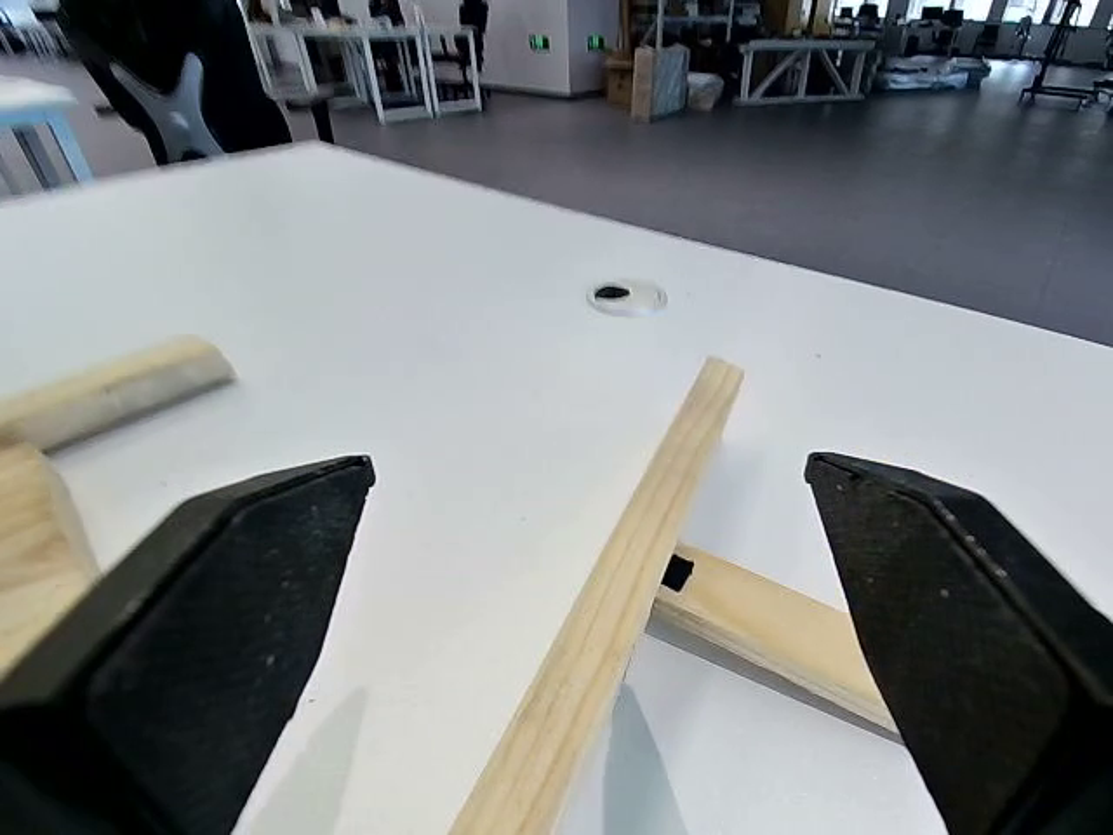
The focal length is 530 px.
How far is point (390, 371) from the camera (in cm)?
31.4
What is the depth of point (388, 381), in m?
0.305
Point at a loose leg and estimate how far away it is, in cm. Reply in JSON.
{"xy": [609, 627], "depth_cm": 14.2}
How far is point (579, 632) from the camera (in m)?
0.142
